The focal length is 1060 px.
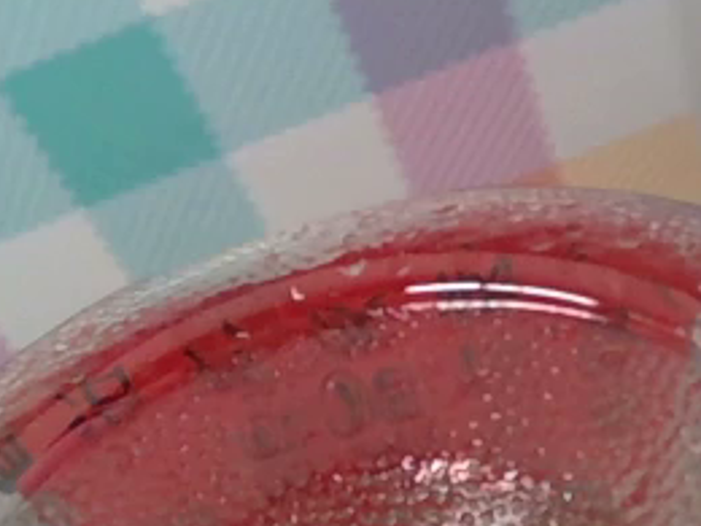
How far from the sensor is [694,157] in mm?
649

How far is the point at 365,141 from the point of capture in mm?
612

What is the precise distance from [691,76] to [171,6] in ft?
0.977

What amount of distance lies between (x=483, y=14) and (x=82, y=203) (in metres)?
0.246

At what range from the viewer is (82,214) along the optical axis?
2.027 ft

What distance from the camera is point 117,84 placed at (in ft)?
1.881

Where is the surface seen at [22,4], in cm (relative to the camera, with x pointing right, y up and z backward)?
(-15.8, 12.5, -54.2)

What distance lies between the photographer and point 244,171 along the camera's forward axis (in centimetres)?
61.5

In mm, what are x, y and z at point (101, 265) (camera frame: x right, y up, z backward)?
(-144, -2, -641)

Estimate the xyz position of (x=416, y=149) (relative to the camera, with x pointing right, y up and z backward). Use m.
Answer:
(0.040, 0.065, -0.620)

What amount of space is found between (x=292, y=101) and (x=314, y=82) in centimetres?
1.6

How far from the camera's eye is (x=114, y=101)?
1.898 feet

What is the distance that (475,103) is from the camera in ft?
1.989

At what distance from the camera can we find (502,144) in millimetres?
625

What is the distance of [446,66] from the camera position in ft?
1.936
